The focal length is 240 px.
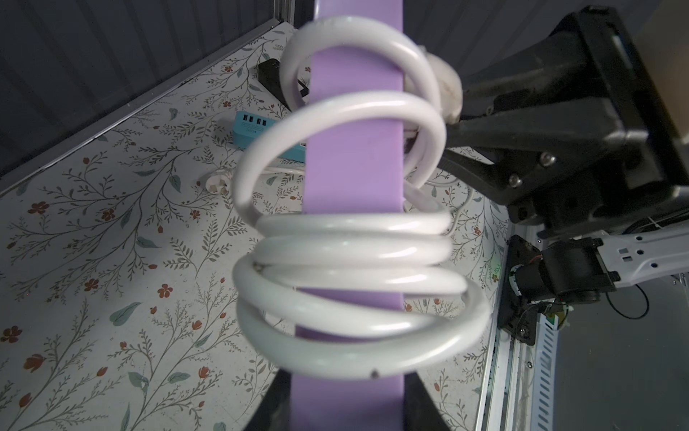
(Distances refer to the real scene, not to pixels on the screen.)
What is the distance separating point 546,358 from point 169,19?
0.86 meters

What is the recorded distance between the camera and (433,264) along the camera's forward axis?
63 mm

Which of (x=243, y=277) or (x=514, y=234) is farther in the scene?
(x=514, y=234)

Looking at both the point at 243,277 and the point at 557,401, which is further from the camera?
the point at 557,401

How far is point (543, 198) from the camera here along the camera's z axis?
0.14 metres

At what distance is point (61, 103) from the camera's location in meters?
0.35

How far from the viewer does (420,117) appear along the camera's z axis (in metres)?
0.07

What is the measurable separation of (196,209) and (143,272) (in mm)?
102

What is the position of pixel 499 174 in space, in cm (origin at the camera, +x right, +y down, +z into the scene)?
(8.9, -2.2, 13.9)

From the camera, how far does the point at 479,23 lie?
1.562 feet

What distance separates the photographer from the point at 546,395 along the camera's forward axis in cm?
40.4

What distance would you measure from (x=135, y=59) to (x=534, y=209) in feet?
1.91

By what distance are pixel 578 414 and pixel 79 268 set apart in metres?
0.77

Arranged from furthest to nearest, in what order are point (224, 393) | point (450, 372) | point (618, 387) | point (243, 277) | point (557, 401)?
point (618, 387) → point (557, 401) → point (450, 372) → point (224, 393) → point (243, 277)

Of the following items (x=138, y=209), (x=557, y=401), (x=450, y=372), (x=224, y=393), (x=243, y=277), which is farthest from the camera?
(x=557, y=401)

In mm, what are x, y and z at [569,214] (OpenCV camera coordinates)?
(116, -1, 125)

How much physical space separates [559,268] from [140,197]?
0.64 meters

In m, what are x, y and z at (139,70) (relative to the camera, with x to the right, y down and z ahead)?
(-0.357, -0.236, 0.421)

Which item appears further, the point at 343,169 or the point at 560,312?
the point at 560,312

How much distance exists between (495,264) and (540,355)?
0.518 ft

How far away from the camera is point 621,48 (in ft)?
0.35

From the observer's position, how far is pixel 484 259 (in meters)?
0.48

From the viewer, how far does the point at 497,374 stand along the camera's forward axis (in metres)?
0.40
